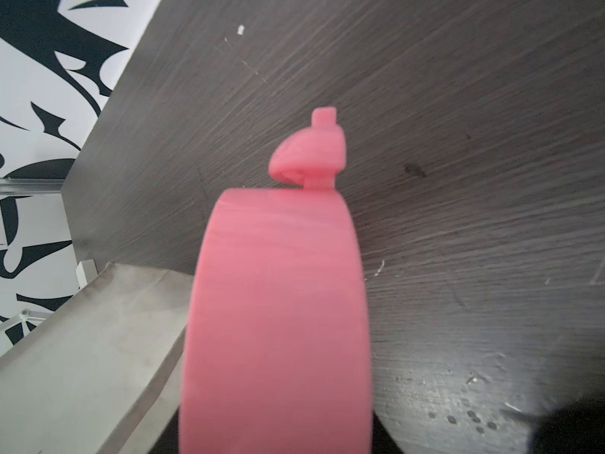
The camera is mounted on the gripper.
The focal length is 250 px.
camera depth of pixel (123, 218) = 16.8 in
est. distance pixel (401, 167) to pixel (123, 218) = 18.3 in
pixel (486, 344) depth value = 5.7 in
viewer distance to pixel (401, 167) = 6.3 in
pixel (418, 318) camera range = 6.5 in
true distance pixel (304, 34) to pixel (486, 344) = 8.6 in
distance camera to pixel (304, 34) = 7.4 in
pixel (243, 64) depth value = 8.8 in
